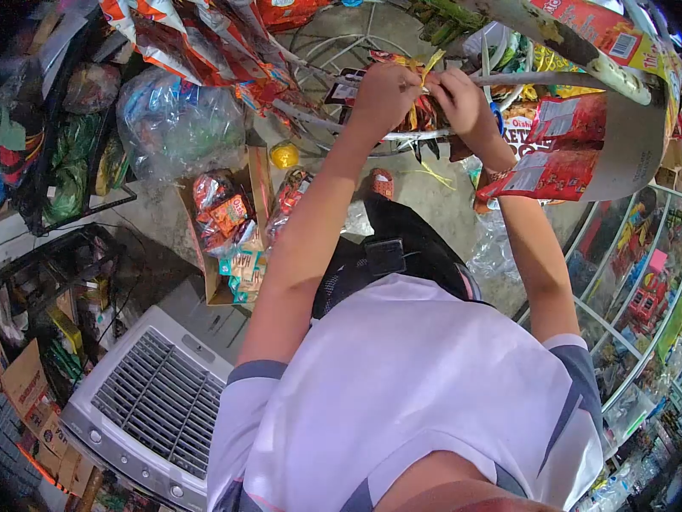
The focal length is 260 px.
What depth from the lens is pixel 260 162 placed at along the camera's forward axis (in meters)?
1.090

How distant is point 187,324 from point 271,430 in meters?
1.137

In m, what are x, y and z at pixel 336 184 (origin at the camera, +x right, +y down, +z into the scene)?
(-0.005, -0.087, 0.311)

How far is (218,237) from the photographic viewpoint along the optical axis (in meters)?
1.084

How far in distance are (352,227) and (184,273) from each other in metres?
1.060

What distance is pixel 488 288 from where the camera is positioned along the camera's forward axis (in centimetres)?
154.7

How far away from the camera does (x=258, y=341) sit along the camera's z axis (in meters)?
0.263

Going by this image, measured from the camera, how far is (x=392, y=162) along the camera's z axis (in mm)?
1223

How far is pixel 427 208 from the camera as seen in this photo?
4.118 ft

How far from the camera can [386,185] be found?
1239 mm

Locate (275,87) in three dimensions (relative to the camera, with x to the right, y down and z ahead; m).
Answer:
(-0.110, -0.285, 0.366)

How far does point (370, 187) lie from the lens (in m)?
1.262

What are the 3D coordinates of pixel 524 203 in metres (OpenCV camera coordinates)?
(0.241, -0.072, 0.280)

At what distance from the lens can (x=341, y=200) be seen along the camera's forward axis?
31.9cm
